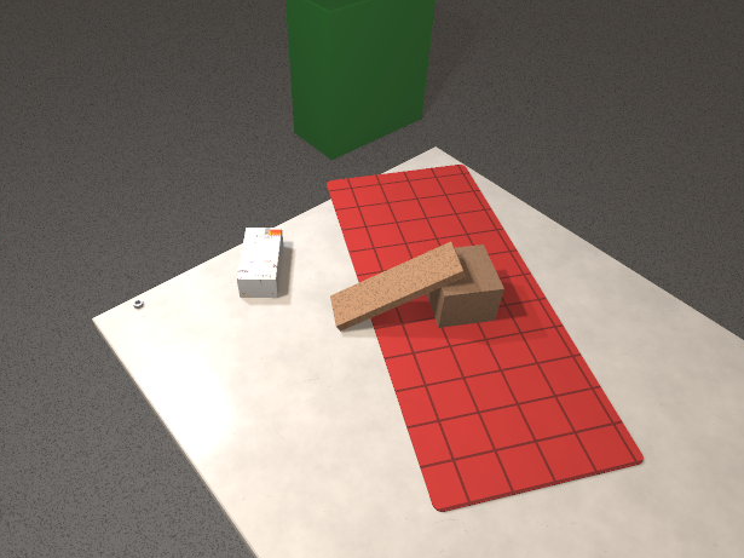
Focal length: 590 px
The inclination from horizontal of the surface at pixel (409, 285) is 26 degrees.
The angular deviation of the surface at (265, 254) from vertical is 90 degrees.
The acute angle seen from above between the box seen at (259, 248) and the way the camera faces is 4 degrees.
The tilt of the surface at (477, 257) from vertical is 90 degrees.
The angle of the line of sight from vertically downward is 44 degrees.
